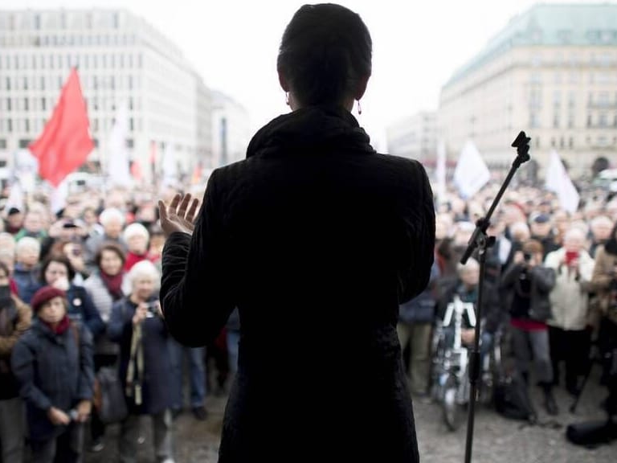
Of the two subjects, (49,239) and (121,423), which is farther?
(49,239)

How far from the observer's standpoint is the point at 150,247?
754 centimetres

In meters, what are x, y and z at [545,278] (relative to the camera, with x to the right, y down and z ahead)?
(2.65, 0.53, 6.94)

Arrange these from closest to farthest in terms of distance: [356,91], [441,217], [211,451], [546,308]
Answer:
[356,91] < [211,451] < [546,308] < [441,217]

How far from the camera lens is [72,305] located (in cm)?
548

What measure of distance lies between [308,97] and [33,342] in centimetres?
386

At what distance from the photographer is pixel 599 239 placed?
8215 millimetres

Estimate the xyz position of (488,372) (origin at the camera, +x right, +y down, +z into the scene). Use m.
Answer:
(1.95, 1.52, 6.69)

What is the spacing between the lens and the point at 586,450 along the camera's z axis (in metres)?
5.73

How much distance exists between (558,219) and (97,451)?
300 inches

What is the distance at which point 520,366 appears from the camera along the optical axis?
6844mm

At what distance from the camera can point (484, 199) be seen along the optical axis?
17.7 m

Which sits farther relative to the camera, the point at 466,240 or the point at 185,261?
the point at 466,240

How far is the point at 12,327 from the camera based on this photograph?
477 cm

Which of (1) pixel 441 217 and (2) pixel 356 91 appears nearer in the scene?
(2) pixel 356 91

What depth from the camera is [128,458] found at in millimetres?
5238

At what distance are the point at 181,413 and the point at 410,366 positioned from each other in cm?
276

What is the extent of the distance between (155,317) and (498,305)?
12.1 ft

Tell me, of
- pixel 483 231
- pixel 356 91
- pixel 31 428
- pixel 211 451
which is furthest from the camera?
pixel 211 451

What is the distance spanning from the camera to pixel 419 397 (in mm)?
7189

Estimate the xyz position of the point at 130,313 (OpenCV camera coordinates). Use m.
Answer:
(-1.51, 0.70, 5.21)

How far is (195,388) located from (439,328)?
2718 mm

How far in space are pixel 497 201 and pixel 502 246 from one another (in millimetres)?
5860
